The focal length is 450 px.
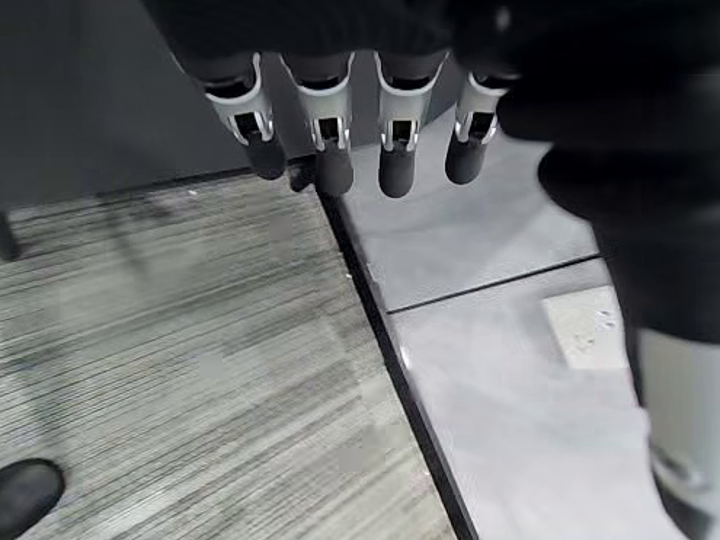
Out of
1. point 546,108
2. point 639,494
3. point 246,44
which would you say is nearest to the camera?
point 546,108

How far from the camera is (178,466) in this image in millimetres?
592

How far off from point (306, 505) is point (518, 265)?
447mm

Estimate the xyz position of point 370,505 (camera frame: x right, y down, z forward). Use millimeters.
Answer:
(16, 358, 697)

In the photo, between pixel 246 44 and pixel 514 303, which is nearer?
pixel 246 44

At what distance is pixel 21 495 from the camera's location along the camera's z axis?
19.66 inches

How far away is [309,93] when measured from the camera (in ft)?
0.50

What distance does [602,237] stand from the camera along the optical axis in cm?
5.9

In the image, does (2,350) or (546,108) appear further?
(2,350)

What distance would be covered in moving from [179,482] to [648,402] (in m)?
0.64

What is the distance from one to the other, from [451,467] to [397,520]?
4.57 inches

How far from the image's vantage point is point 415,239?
0.67 m

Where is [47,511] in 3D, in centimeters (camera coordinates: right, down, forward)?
(-34.8, 26.9, 51.9)

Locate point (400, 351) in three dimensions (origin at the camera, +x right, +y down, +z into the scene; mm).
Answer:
(68, 136, 758)

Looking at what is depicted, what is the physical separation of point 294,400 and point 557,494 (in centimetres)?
37.1

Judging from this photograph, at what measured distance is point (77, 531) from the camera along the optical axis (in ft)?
1.77

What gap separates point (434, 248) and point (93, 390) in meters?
0.47

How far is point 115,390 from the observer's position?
0.57 m

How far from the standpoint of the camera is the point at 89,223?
592 millimetres

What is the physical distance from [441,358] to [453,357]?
25 mm

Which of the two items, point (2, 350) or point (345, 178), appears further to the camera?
point (2, 350)

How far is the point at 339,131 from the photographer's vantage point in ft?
0.56

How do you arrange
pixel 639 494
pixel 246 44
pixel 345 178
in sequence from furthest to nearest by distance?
pixel 639 494, pixel 345 178, pixel 246 44
